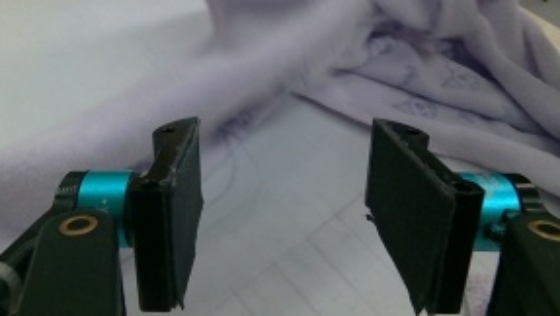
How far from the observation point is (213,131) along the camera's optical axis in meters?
0.195

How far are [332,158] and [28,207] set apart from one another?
0.444 feet

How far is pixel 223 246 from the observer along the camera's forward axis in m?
0.163

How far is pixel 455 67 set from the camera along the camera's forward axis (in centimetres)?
25.5

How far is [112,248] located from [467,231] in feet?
0.190

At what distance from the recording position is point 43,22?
212 mm

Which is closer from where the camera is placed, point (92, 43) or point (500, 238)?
point (500, 238)

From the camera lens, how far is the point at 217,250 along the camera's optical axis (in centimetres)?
16.1

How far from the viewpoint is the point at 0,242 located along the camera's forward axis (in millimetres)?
117

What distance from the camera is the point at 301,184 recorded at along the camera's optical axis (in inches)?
7.64

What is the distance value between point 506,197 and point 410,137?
2.3cm

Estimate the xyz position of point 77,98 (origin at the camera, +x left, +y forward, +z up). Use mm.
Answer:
(94, 187, 27)

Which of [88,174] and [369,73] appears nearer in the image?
[88,174]

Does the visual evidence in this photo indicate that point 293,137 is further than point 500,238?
Yes

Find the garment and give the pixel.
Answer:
(338,24)

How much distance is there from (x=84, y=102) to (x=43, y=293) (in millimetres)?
152

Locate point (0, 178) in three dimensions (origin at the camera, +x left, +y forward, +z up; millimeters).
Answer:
(79, 113, -6)

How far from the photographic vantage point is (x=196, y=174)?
0.317 feet
